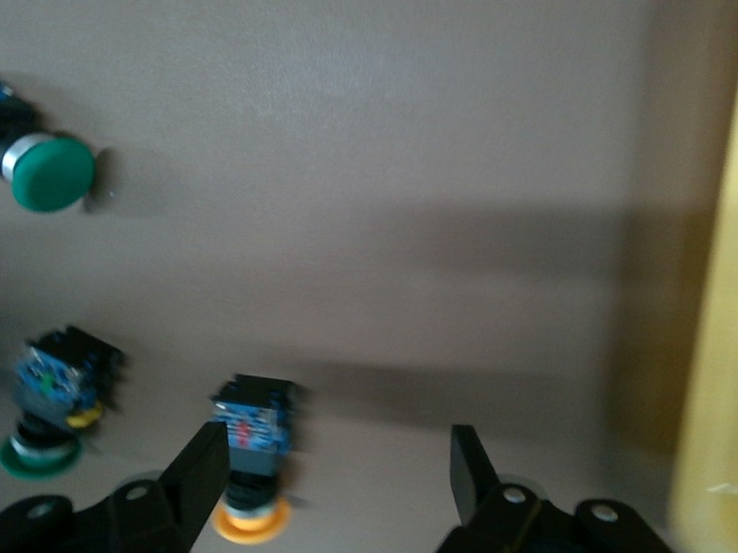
If you stretched a string from the surface at (204, 489) straight to the surface at (162, 46), how long would it be?
[A] 4.4 inches
[B] 7.3 inches
B
Estimate the camera's range to the surface at (330, 423).
[A] 9.4 inches
[B] 4.3 inches
A
Tell me the distance from the camera to the surface at (484, 394).
[A] 4.8 inches
[B] 8.7 inches
B
Depth estimate for the surface at (626, 184), please.
[A] 4.4 inches
[B] 2.7 inches
[C] 7.2 inches
C
Compare the depth of the surface at (204, 489) and the surface at (219, 24); which is closer to the camera?
[A] the surface at (219, 24)
[B] the surface at (204, 489)
B
What's the camera depth reading for the surface at (162, 46)?
[A] 16.3 inches
[B] 7.8 inches
[C] 34.3 inches
B
How far does the camera sit from the surface at (442, 67)?
[A] 7.2 inches
[B] 3.6 inches
[C] 29.2 inches
[D] 14.5 inches
A
